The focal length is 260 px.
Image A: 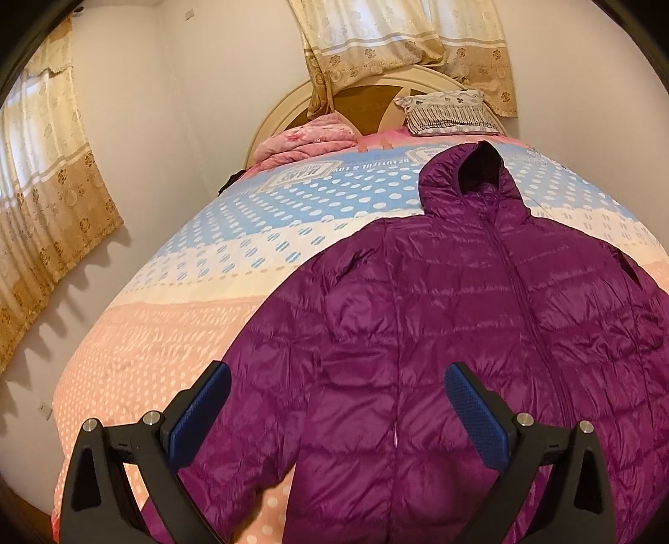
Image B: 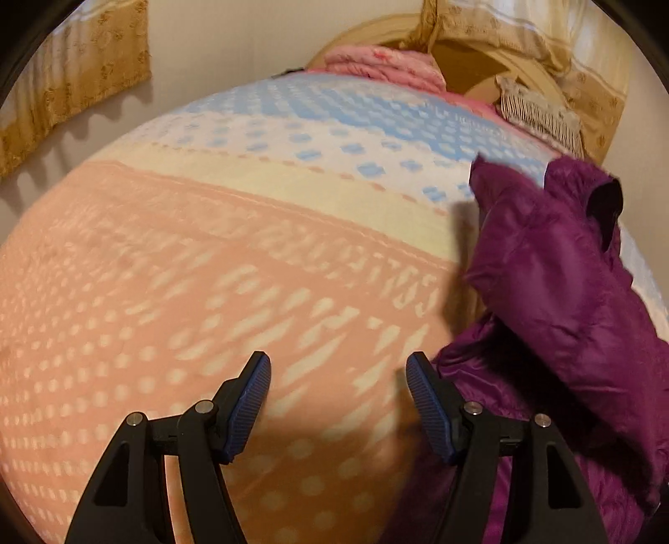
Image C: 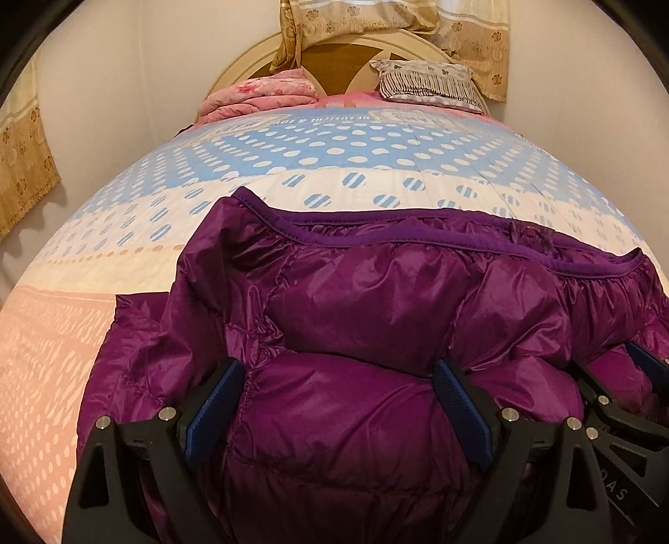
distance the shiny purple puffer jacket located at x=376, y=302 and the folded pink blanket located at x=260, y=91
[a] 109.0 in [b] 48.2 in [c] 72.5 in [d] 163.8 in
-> [b]
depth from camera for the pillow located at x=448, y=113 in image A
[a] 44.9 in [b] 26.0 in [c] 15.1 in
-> [a]
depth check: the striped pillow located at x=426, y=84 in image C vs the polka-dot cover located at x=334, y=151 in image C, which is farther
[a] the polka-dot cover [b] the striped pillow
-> [b]
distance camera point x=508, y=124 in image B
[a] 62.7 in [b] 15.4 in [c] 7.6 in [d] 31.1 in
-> [d]
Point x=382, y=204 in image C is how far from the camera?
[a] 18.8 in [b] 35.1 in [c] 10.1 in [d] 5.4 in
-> [c]
